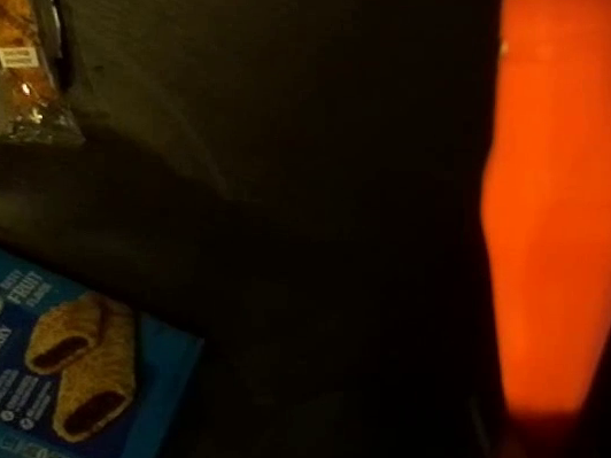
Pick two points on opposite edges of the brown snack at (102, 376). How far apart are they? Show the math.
True size ≈ 4.1 cm
Endpoints: (73, 362), (134, 392)
Apparent size = √((134 − 73)² + (392 − 362)²) = 68 px
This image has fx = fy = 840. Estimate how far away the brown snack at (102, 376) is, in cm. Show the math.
Distance = focal length × true size / apparent size = 840 × 4.1 / 68 = 50.6 cm
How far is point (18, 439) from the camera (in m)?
0.474
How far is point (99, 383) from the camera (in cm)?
52.2
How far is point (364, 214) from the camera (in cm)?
53.4
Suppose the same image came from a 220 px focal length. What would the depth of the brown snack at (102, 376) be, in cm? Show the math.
Distance = focal length × true size / apparent size = 220 × 4.1 / 68 = 13.3 cm
